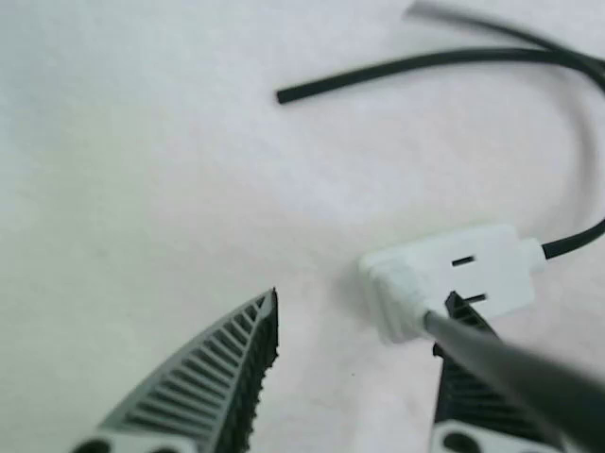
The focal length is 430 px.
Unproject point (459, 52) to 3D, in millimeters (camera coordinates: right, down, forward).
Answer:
(53, -60, 145)

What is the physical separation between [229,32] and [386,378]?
137 mm

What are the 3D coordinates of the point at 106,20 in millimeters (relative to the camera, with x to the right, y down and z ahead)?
(-73, -77, 159)

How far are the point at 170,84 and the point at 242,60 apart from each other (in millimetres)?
28

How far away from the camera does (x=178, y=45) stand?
0.513 feet

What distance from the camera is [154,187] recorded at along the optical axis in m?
0.160

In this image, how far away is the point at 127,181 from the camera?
0.528ft

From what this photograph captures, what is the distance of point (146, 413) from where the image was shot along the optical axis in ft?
0.266

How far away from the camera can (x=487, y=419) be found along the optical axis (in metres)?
0.085

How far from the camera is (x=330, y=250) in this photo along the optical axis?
154 millimetres

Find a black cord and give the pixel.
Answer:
(573,243)

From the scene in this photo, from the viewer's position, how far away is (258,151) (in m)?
0.155

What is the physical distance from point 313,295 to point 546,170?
91 mm

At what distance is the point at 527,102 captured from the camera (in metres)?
0.144

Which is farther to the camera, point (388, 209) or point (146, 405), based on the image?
point (388, 209)

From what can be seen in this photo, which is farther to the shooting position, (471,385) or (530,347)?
(530,347)

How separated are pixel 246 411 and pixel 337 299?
6.9cm

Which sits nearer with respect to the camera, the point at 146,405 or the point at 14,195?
the point at 146,405
